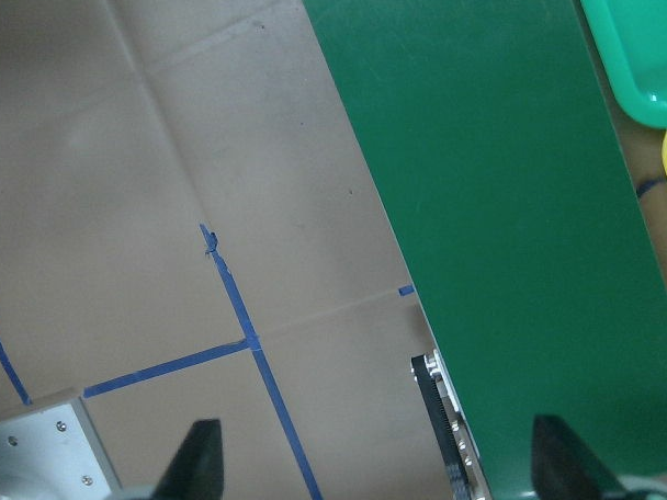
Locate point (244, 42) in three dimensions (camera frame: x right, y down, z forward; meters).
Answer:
(-0.072, -0.168, 0.407)

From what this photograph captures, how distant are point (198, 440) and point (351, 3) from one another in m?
0.28

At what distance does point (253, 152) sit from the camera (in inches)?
16.66

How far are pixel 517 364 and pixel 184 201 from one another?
29.8 cm

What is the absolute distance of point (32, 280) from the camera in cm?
48.5

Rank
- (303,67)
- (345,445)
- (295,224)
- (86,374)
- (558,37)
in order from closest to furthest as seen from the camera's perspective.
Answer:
(558,37), (303,67), (295,224), (345,445), (86,374)

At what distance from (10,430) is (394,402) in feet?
1.27

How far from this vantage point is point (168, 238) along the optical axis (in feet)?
1.48

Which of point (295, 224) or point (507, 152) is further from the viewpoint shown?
point (295, 224)

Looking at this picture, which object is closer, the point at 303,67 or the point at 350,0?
the point at 350,0

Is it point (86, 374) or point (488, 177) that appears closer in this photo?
point (488, 177)

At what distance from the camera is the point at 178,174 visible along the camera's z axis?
439mm

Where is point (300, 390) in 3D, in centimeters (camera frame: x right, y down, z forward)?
(-3.0, 12.7, 45.8)

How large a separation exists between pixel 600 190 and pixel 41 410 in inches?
20.85

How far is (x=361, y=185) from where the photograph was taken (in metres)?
0.41

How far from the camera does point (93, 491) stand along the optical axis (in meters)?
0.51

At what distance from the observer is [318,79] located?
402 millimetres

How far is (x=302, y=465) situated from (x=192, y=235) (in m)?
0.23

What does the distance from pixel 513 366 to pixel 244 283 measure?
23.2 centimetres

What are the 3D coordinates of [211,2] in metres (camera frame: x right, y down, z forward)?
(-0.098, -0.199, 0.405)

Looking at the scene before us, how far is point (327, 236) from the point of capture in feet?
1.40

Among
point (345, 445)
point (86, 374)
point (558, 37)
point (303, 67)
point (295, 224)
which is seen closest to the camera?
point (558, 37)

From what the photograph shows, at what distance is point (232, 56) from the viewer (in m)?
0.41
